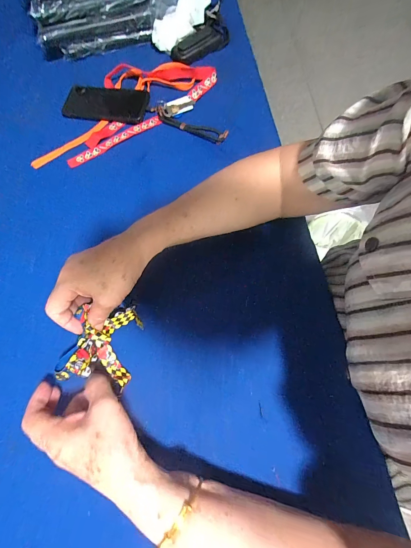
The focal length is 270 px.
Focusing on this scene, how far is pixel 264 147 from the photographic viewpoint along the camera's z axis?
1.818 feet

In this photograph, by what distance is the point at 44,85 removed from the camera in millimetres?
513

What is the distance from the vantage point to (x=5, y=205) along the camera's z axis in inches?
17.74

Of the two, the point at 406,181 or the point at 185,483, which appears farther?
the point at 185,483

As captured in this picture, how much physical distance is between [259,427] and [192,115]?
1.744 ft

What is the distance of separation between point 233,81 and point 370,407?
601 mm

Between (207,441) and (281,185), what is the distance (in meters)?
0.332

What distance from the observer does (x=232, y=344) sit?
1.368ft

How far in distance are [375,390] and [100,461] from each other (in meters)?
0.242

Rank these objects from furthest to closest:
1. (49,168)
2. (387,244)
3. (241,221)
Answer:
(49,168), (241,221), (387,244)

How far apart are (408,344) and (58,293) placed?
1.080 ft

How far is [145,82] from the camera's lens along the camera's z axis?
1.712 feet

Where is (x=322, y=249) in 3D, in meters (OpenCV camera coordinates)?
(0.483, -0.111, 1.169)

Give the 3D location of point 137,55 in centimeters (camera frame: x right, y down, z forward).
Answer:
(-15.9, -50.7, 58.2)

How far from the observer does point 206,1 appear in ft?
1.785

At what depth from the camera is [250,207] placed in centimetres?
35.4

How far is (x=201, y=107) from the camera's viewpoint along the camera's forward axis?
0.521 meters

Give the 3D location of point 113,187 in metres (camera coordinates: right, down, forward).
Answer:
(-0.179, -0.170, 0.502)

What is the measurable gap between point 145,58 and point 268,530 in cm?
81.8

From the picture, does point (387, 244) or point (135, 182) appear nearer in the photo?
point (387, 244)

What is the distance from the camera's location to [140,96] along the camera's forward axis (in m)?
0.499

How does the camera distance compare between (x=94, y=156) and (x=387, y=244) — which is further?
(x=94, y=156)

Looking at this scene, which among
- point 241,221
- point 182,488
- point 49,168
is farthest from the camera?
point 49,168
